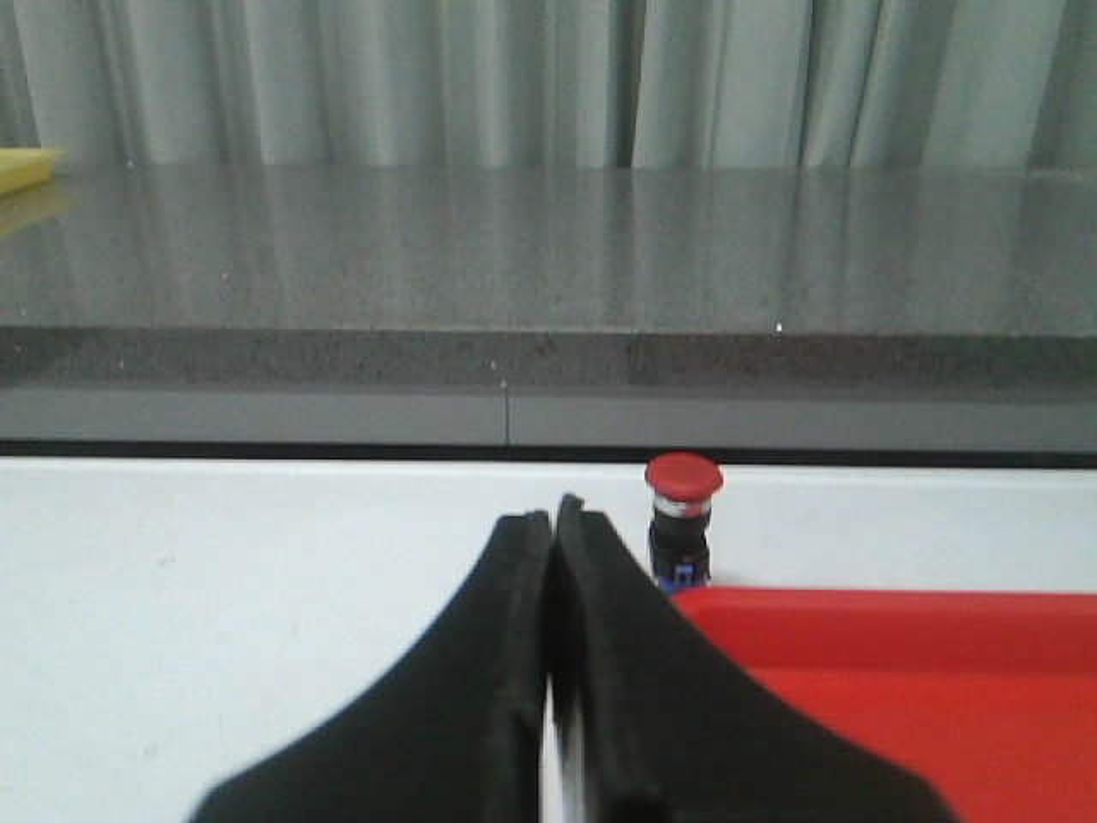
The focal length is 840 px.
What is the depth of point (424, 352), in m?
0.553
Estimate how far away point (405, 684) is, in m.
0.075
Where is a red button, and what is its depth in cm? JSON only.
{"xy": [683, 475], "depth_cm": 41.6}
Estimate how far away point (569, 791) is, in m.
0.090
